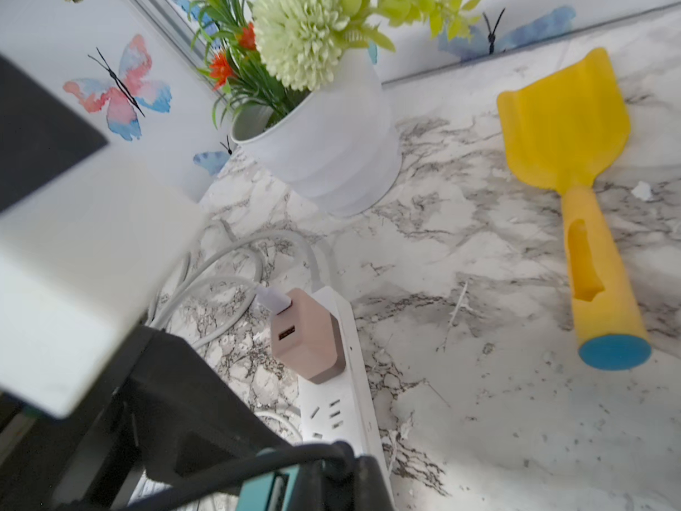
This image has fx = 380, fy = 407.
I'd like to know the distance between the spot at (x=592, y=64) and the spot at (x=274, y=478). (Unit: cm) 29.5 centimeters
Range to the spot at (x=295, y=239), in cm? 38.5 centimeters
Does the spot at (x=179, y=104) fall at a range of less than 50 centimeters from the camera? no
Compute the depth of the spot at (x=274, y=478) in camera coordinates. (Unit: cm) 10.2 centimeters
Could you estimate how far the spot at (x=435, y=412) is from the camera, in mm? 215 millimeters
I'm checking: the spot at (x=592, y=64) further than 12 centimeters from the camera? yes
